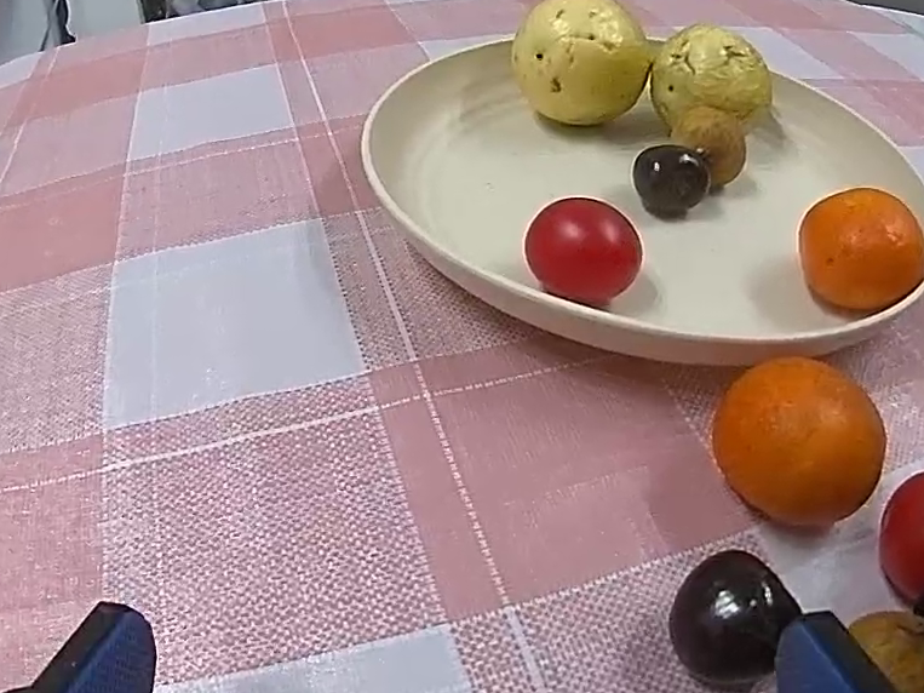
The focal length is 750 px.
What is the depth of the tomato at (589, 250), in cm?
20.5
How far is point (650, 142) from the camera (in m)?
0.275
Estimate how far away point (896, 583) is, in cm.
14.1
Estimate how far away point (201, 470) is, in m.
0.171
